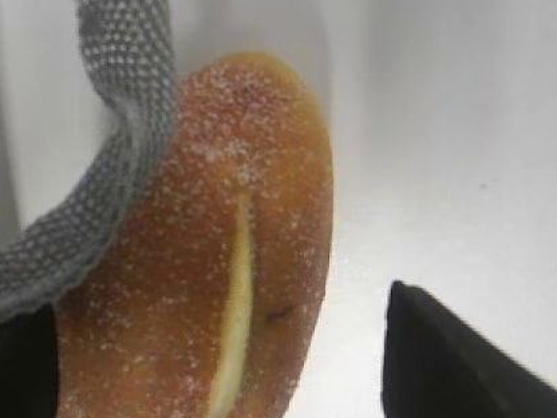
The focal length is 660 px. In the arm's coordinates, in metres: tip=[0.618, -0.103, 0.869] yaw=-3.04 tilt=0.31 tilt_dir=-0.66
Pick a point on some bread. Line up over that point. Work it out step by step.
Bread: pixel (209, 303)
Where the gripper would land: (226, 316)
Offset right in the picture ≈ -0.004 m
Offset up in the picture ≈ 0.002 m
Picture right, in the arm's axes = (cos(yaw), sin(yaw)) = (cos(-3.04), sin(-3.04)) = (-0.995, -0.101)
Picture up, in the arm's axes = (-sin(yaw), cos(yaw)) = (0.101, -0.995)
Move = offset right · picture right + offset up · picture up = -0.004 · (-0.995, -0.101) + 0.002 · (0.101, -0.995) = (0.004, -0.002) m
Goal = tip + move = (0.618, -0.103) + (0.004, -0.002) = (0.622, -0.105) m
Length of the move = √(0.004² + (-0.002)²) = 0.004 m
Lined up already (within 0.02 m)? 0.004 < 0.02, so yes
